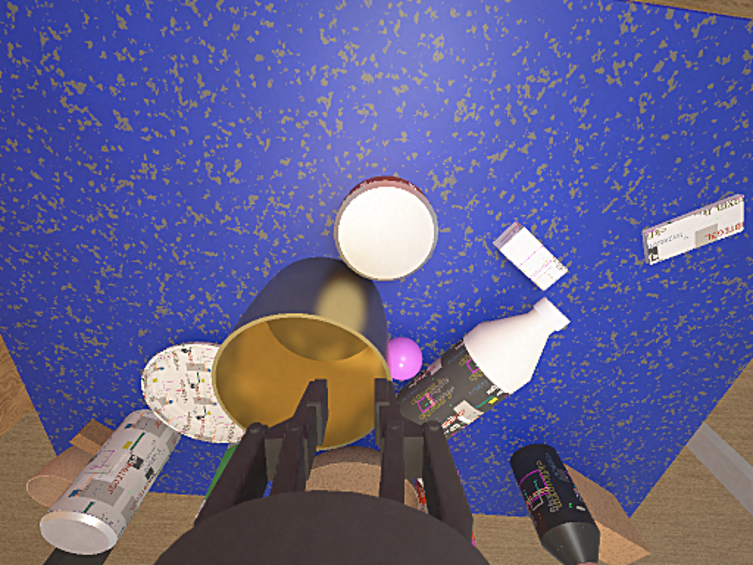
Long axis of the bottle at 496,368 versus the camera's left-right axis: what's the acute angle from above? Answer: Around 49°
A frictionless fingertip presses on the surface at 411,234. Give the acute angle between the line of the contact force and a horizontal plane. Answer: Around 90°
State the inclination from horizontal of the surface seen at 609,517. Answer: Around 90°
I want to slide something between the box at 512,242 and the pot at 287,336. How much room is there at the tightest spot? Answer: Around 11.4 centimetres
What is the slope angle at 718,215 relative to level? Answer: Around 1°
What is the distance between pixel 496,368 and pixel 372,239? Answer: Around 15.6 centimetres
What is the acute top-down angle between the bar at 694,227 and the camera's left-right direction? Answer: Around 25°
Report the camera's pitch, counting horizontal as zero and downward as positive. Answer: Around 64°
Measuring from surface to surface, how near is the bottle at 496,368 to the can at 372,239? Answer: Around 8.7 centimetres
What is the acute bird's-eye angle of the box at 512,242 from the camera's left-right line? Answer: Around 40°
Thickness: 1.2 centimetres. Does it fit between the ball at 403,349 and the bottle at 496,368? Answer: No
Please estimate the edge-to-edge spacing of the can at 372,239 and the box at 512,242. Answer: Around 5.8 centimetres
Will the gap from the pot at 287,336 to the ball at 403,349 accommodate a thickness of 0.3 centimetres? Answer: Yes
